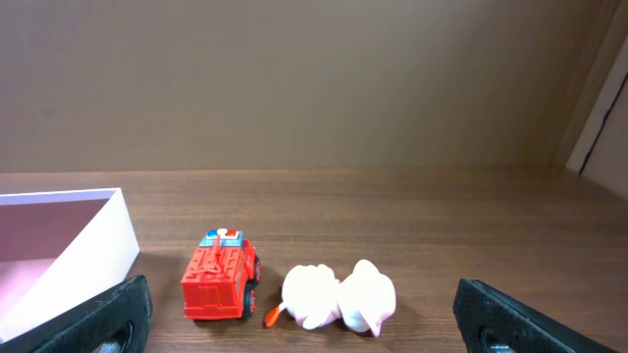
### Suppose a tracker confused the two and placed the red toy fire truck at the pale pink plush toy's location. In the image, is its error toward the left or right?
Right.

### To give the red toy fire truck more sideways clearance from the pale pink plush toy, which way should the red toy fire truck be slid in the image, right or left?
Left.

